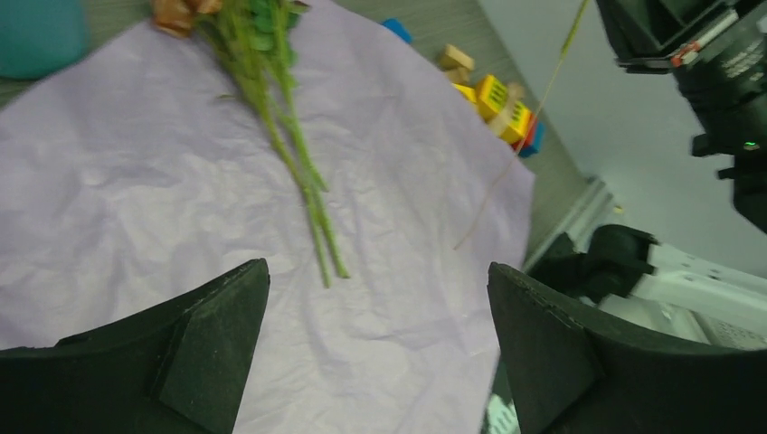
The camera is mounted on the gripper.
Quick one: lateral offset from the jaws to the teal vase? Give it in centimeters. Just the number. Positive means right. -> -25.0
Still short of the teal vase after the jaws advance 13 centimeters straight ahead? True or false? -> True.
